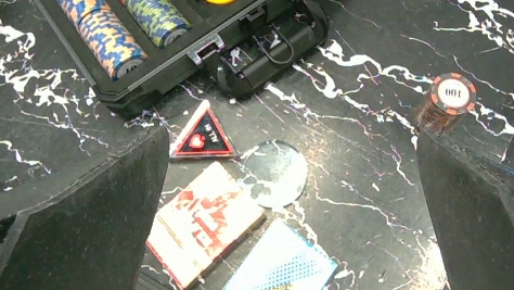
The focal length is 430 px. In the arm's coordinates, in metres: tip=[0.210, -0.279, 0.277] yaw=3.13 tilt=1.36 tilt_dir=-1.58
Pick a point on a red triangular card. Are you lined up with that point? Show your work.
Red triangular card: at (203, 139)
Spot straight below the gripper: (293, 240)
Offset right in the image: about -0.090 m
Offset up in the image: about 0.095 m
Image right, in the arm's axes = (cos(yaw), sin(yaw)) = (cos(3.13), sin(3.13)) = (-1.000, 0.012)
Image up, in the arm's axes = (-sin(yaw), cos(yaw)) = (-0.012, -1.000)
Move = offset right * image right + offset up * image up = -0.090 * (-1.000, 0.012) + 0.095 * (-0.012, -1.000) = (0.089, -0.096) m
Target = tip + move = (0.210, -0.279) + (0.089, -0.096) = (0.299, -0.375) m
Length of the move = sqrt(0.089^2 + (-0.096)^2) = 0.131 m
Lined up (within 0.02 m)? 0.131 >= 0.02, so no
